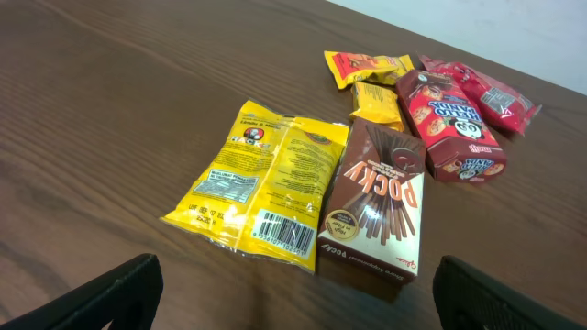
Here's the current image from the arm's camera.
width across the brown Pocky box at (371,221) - 7 centimeters
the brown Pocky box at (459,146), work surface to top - 4 centimeters
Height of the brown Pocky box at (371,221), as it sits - 3 centimeters
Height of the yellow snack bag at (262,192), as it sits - 3 centimeters
